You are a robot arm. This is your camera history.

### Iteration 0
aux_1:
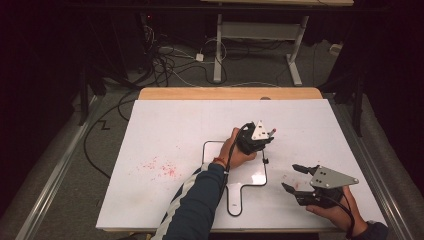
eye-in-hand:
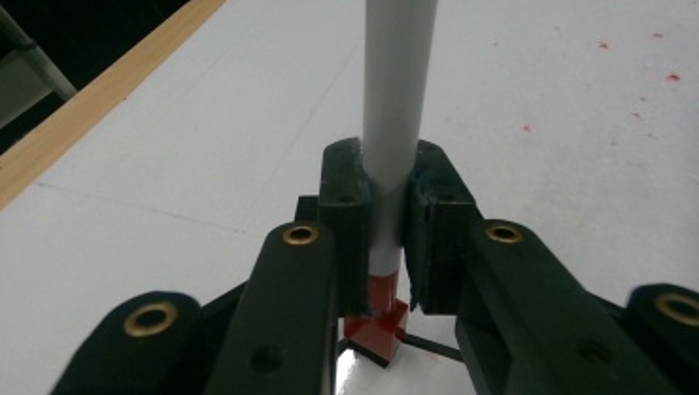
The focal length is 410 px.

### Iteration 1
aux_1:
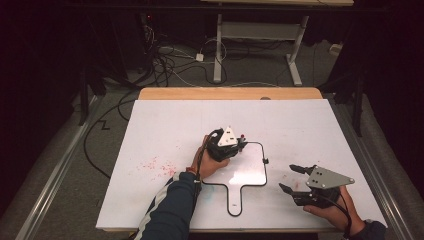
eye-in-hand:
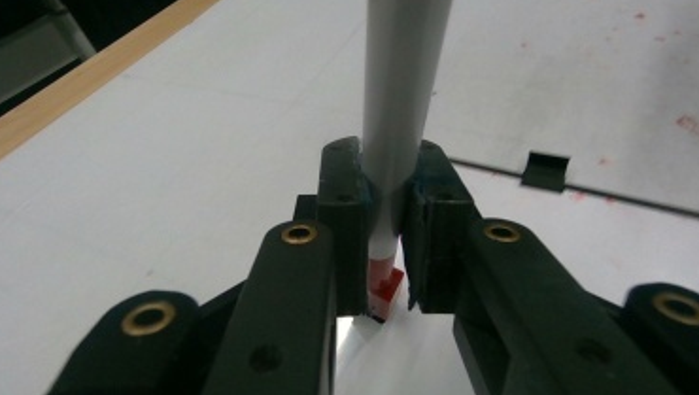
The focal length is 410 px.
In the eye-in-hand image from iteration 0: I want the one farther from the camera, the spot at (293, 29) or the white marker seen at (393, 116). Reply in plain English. Looks like the spot at (293, 29).
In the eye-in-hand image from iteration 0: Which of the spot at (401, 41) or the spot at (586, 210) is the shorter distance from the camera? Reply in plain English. Closer: the spot at (401, 41)
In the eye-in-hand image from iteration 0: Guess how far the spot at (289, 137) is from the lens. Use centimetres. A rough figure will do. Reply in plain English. Estimated at 22 cm.
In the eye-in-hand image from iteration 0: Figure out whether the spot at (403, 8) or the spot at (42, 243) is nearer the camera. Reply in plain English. The spot at (403, 8) is nearer.
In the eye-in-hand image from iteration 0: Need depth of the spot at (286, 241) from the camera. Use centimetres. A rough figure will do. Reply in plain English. 7 cm.
